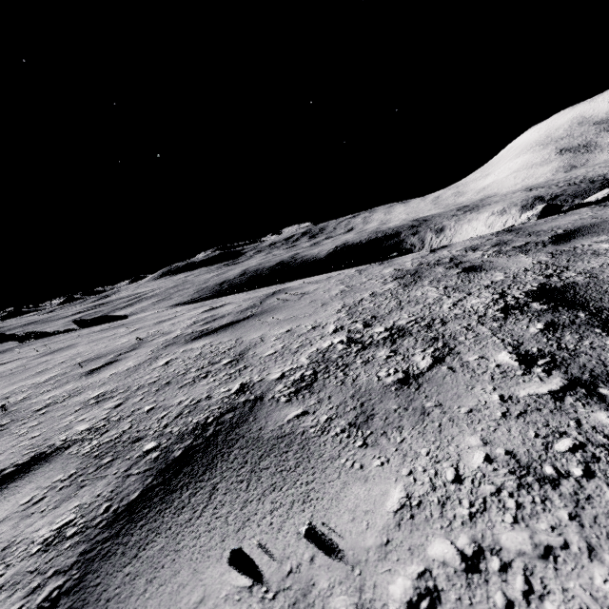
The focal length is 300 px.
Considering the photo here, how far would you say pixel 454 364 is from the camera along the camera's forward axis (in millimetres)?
1423

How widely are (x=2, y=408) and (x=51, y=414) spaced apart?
1.03 meters

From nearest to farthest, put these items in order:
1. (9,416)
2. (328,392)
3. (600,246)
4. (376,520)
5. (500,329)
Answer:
1. (376,520)
2. (328,392)
3. (500,329)
4. (9,416)
5. (600,246)

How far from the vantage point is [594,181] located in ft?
230

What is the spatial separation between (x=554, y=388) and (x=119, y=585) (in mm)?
1473

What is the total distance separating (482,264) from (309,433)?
9.68 feet

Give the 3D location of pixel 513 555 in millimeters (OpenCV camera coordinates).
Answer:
(433, 520, 632)

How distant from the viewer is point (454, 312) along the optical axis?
2084 millimetres

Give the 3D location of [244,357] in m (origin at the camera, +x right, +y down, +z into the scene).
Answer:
(-0.47, 0.41, 2.36)

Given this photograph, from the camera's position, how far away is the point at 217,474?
112 cm

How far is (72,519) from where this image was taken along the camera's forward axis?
1096 mm

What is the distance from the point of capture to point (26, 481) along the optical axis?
1.44 metres

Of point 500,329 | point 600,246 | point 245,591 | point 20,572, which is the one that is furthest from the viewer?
point 600,246

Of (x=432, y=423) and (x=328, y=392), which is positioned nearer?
(x=432, y=423)

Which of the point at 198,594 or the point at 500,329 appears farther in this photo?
the point at 500,329

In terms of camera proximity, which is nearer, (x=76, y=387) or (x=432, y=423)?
(x=432, y=423)

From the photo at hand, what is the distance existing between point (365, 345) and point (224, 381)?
3.11 ft

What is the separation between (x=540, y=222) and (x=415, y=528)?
6081mm

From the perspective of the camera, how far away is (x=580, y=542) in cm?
62

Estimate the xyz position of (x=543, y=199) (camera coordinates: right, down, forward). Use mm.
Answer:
(50693, -22273, 64500)

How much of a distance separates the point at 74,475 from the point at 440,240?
280ft

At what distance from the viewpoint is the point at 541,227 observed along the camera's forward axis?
4.52 metres

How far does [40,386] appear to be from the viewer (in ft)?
10.5
